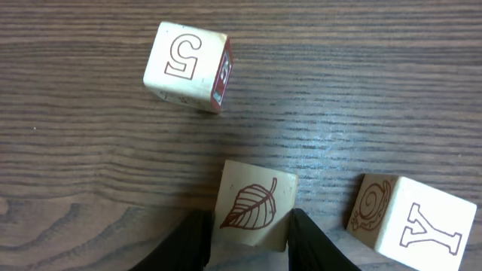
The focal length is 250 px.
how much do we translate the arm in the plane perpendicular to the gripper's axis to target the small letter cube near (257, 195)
0.7 cm right / 1.1 cm up.
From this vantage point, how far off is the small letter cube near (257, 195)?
~9.3 cm.
